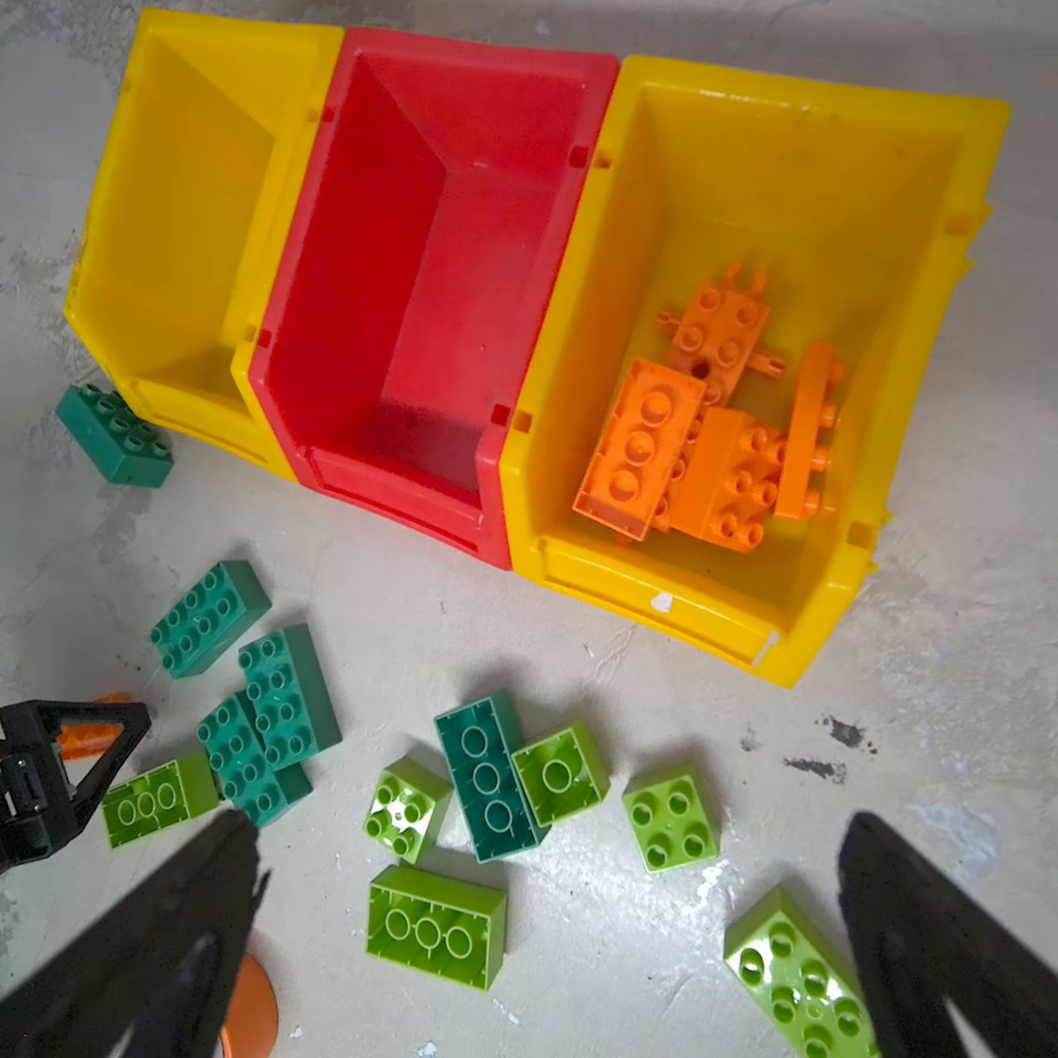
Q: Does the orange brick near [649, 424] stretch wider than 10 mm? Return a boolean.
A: true
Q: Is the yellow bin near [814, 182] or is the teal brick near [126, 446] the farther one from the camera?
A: the teal brick
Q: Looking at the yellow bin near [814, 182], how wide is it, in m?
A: roughly 0.118 m
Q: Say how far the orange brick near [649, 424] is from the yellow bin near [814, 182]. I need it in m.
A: roughly 0.099 m
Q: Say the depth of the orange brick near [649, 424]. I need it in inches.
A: roughly 9.4 in
